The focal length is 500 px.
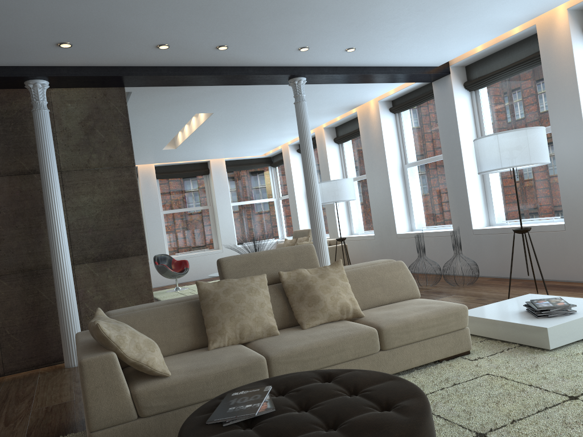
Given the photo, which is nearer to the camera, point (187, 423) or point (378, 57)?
point (187, 423)

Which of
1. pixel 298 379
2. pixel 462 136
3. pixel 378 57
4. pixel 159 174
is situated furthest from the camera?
pixel 159 174

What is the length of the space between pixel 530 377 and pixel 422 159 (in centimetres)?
585

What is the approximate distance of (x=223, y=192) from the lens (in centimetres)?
1315

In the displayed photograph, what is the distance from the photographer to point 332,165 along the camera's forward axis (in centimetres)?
1065

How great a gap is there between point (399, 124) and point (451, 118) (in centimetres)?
170

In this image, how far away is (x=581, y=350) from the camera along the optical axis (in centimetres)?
336

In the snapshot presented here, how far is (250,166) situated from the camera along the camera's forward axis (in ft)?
45.0

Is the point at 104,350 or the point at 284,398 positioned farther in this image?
the point at 104,350

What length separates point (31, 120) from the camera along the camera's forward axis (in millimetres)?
5296

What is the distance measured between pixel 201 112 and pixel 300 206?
196 inches

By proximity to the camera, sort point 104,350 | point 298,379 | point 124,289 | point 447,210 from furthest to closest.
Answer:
point 447,210 → point 124,289 → point 104,350 → point 298,379

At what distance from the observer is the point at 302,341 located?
3161 mm

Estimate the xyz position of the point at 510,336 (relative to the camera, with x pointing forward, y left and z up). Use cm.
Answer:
(370, -161, -86)

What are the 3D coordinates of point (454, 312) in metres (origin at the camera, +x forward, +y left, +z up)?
(3.55, -1.15, -0.66)

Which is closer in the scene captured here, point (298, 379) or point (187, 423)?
point (187, 423)

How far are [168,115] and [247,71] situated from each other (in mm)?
2288

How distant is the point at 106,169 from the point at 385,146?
4911 mm

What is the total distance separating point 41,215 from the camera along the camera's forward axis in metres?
5.28

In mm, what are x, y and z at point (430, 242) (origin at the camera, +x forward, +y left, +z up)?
(7960, -2195, -381)

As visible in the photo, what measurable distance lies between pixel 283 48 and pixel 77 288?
11.1ft

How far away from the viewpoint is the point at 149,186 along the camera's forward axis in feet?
40.6

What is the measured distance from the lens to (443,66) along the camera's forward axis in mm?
7080
